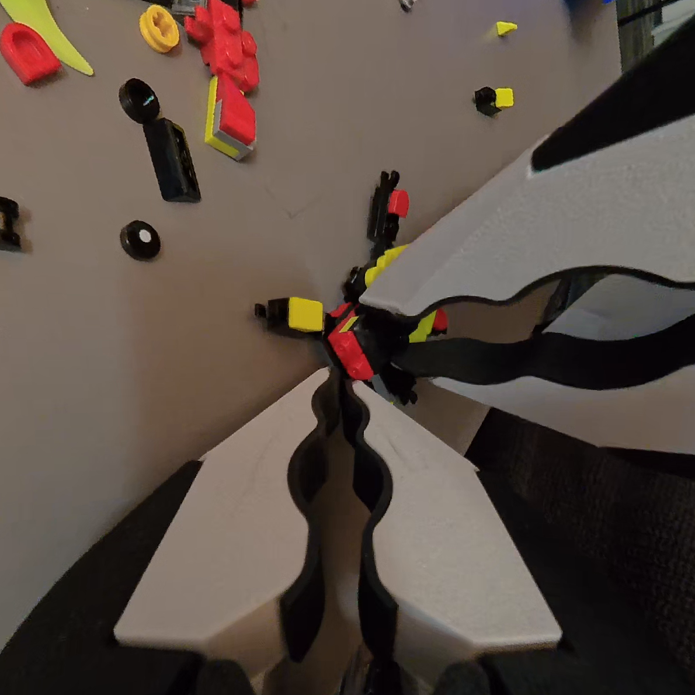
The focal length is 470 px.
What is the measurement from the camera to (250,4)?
0.144 meters

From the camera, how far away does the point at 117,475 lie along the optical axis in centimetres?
9.8

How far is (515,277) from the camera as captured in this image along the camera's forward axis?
96 millimetres

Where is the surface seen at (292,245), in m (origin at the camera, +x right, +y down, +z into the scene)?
(-0.016, -0.029, 0.147)

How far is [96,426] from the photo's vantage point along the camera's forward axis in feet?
0.317

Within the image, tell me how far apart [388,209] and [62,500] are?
0.138 m

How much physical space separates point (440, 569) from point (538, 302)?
0.269 metres

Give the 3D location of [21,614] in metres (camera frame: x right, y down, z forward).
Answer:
(-0.061, 0.050, 0.081)

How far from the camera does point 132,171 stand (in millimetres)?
111

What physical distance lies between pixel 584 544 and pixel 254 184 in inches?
7.82

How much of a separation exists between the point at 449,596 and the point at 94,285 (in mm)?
91

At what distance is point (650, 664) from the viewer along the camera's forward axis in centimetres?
5.5

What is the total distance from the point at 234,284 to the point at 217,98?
0.141 feet

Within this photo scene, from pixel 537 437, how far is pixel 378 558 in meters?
0.199

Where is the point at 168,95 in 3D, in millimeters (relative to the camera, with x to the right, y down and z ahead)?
(-41, -57, 121)

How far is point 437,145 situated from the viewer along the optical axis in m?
0.222

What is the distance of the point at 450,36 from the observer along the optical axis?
23.9cm

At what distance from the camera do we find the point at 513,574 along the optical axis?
2.69 inches
